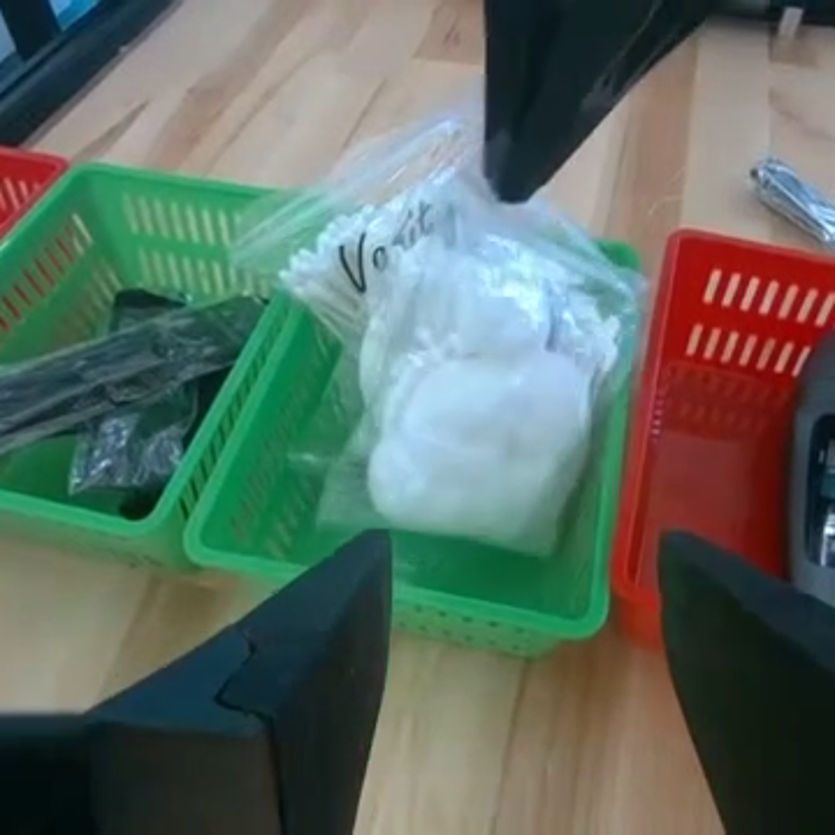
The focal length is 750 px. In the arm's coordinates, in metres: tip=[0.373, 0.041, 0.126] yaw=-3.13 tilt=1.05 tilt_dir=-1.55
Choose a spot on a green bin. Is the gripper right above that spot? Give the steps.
Green bin: pixel (126, 228)
Going straight down, the gripper lands at: (515, 800)
Error right in the picture ≈ -0.158 m
Error up in the picture ≈ 0.213 m
Picture right, in the arm's axes = (cos(yaw), sin(yaw)) = (cos(-3.13), sin(-3.13)) = (-1.000, -0.012)
Picture up, in the arm's axes = (-sin(yaw), cos(yaw)) = (0.012, -1.000)
Move = error right × picture right + error up × picture up = -0.158 × (-1.000, -0.012) + 0.213 × (0.012, -1.000) = (0.161, -0.211) m
Goal = tip + move = (0.373, 0.041) + (0.161, -0.211) = (0.534, -0.170) m
Distance to move = √(0.161² + (-0.211)²) = 0.265 m
Lined up (within 0.02 m)? 0.265 ≥ 0.02, so no
